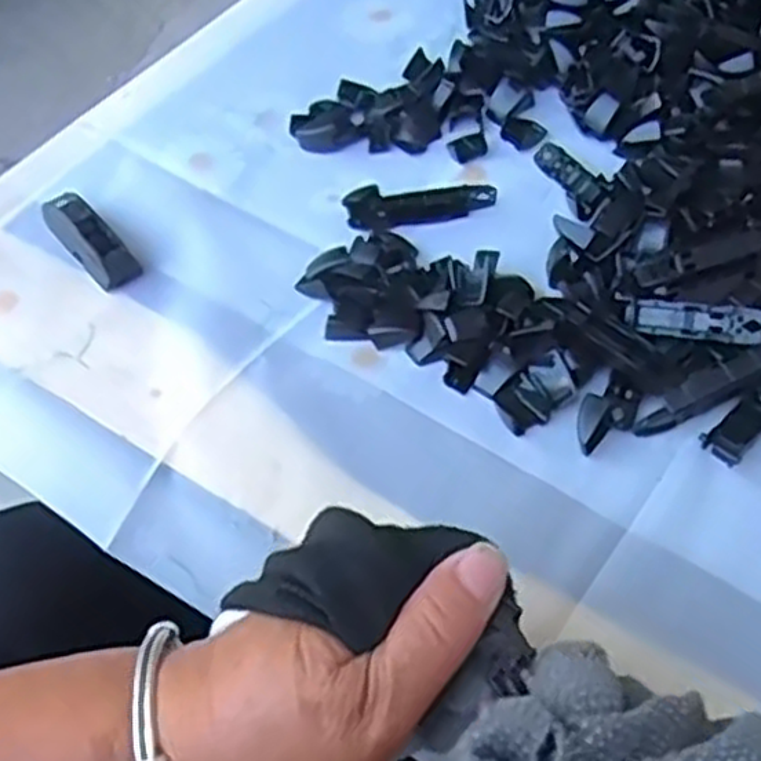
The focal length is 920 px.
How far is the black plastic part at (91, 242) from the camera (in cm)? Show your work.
Edges: (53, 198), (130, 282)
Physical size ~ 5.9 cm
Size in pixels = sqrt((130 - 53)**2 + (282 - 198)**2) = 114 px
Depth = focal length * physical size / size in pixels = 920 * 5.9 / 114 = 47.6 cm
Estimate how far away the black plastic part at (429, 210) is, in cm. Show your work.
Edges: (341, 203), (495, 203)
Physical size ~ 8.0 cm
Size in pixels = 495 - 341 = 154 px
Depth = focal length * physical size / size in pixels = 920 * 8.0 / 154 = 47.8 cm
